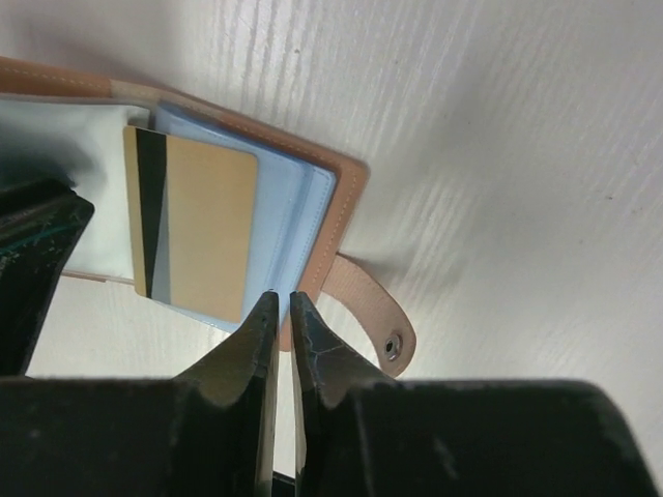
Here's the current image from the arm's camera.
Input: I'd like to know which is nearer the camera: the spot at x=385, y=270 or the spot at x=547, y=153.
a: the spot at x=547, y=153 b: the spot at x=385, y=270
Output: a
Input: The spot at x=150, y=120 and the spot at x=547, y=153: distance?
a: 13.9 cm b: 50.0 cm c: 94.7 cm d: 26.4 cm
Output: a
Input: Which has more distance from the camera: the spot at x=449, y=341 or the spot at x=53, y=91?
a: the spot at x=449, y=341 b: the spot at x=53, y=91
Output: a
Input: How far does the spot at x=395, y=321 lie from the point of view of this shot?
a: 29.1 cm b: 17.6 cm c: 79.4 cm d: 48.1 cm
Output: b
Input: how far is it the spot at x=86, y=65 to the spot at x=395, y=321
a: 27.4 cm b: 15.6 cm
Output: b
Input: Distance of the spot at x=150, y=120 from the lens?
a: 4.4 cm b: 8.5 cm c: 16.3 cm d: 2.3 cm
Output: c
